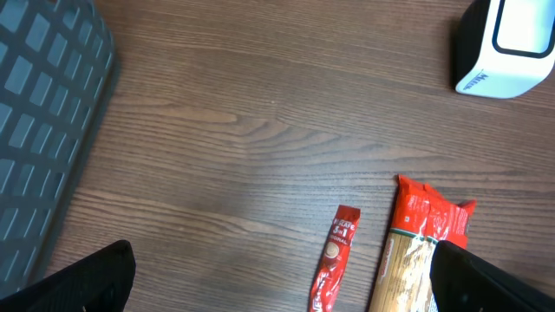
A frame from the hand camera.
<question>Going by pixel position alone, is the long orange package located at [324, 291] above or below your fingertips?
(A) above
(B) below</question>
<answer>(B) below</answer>
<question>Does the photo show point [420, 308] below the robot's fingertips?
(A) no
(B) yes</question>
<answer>(B) yes</answer>
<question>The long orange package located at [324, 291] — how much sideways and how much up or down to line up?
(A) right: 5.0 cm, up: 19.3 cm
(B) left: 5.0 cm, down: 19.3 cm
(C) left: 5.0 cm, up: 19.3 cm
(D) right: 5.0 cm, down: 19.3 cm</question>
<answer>(D) right: 5.0 cm, down: 19.3 cm</answer>
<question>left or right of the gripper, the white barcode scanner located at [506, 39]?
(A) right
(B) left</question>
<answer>(A) right</answer>
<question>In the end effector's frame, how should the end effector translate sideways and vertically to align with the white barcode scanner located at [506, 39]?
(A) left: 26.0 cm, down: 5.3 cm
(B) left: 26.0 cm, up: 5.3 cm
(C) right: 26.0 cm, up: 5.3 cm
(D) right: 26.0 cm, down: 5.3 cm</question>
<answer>(C) right: 26.0 cm, up: 5.3 cm</answer>
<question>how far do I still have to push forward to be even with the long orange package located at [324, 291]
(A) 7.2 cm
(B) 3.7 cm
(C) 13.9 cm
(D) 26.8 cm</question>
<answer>(C) 13.9 cm</answer>
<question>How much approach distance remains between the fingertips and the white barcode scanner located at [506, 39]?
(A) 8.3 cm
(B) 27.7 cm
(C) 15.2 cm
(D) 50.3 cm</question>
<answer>(B) 27.7 cm</answer>
